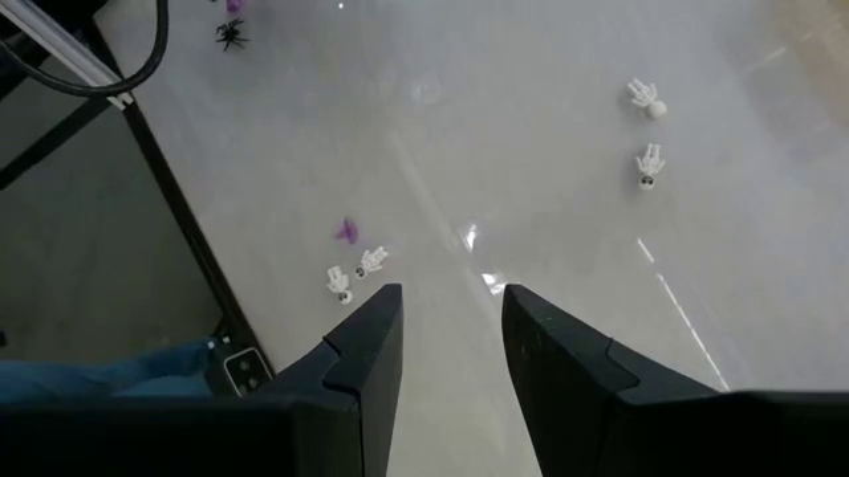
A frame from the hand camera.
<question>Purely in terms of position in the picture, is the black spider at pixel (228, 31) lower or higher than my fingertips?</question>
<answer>higher</answer>
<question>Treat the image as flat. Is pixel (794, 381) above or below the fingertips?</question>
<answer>below</answer>
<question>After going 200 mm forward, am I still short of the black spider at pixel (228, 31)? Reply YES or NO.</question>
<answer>YES</answer>
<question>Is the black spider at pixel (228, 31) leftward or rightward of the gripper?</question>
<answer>left</answer>
